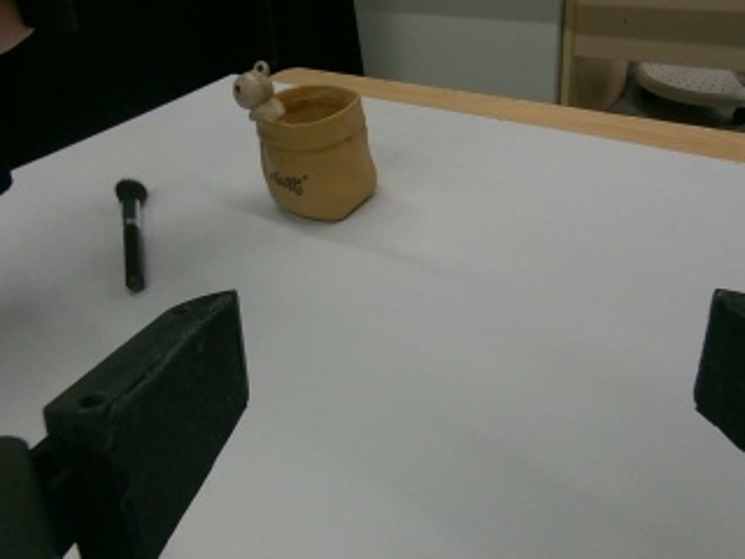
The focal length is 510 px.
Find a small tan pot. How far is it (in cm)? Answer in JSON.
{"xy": [317, 166], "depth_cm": 34.3}
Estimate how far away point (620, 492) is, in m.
0.199
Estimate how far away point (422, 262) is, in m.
0.325
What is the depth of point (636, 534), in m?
0.187
